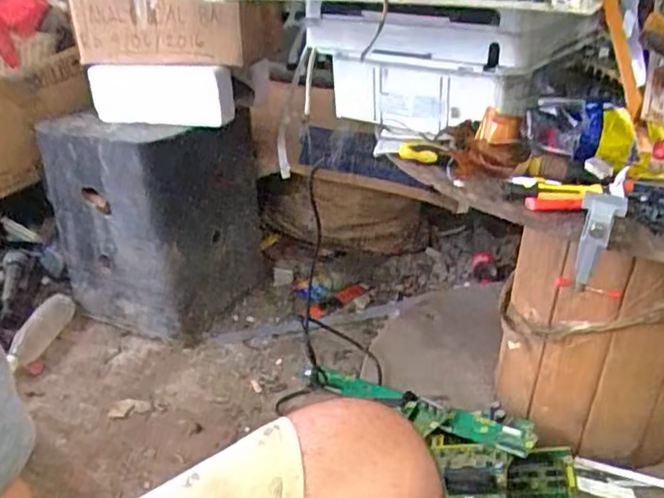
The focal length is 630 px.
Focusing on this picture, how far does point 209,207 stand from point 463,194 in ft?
2.123

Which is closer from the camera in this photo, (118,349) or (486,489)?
(486,489)

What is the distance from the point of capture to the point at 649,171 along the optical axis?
64.1 centimetres

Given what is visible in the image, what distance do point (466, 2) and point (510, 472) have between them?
1.984 ft

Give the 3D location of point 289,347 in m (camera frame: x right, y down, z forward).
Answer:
(-0.081, 0.187, 1.203)

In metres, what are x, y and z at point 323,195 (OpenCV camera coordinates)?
(-0.018, -0.112, 1.328)

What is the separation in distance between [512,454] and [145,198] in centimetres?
70.6

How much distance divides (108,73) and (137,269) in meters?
0.346

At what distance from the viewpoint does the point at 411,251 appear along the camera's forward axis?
155.7 centimetres

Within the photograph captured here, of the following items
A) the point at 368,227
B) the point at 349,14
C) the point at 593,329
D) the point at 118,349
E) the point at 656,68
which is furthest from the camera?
the point at 368,227

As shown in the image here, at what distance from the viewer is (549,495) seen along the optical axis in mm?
817

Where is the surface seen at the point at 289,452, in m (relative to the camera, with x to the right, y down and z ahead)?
(-0.025, 0.123, 0.380)

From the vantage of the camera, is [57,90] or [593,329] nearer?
[593,329]

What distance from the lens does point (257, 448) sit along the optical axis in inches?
15.45

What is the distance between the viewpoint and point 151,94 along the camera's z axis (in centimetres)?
109.0

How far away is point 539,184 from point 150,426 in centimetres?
73.5

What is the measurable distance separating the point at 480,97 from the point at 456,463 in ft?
1.584

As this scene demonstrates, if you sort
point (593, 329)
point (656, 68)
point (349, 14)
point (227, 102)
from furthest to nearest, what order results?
point (227, 102) → point (593, 329) → point (349, 14) → point (656, 68)

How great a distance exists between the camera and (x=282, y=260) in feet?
4.774

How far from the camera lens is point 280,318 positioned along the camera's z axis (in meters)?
1.287

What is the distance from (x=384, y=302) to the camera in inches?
53.86

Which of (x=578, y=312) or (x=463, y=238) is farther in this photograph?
(x=463, y=238)

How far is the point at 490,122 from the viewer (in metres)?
0.706
